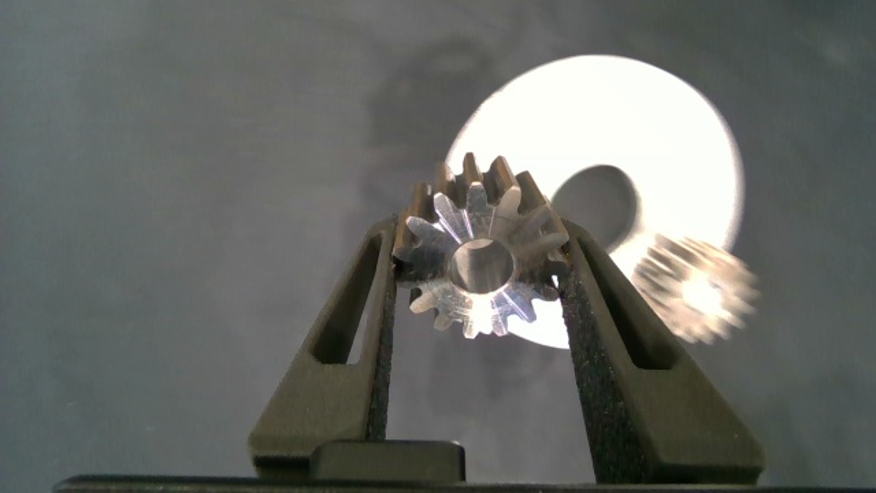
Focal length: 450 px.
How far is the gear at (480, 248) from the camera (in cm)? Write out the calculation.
Real span: about 4.1 cm
Edge pixels: (413, 295), (547, 202)
Span in the image = sqrt((547 - 413)^2 + (295 - 202)^2) = 163 px
Distance = focal length * real span / span in the image = 450 * 4.1 / 163 = 11.3 cm
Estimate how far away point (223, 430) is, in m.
0.247
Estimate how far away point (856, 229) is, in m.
0.228
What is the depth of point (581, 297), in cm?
9.5
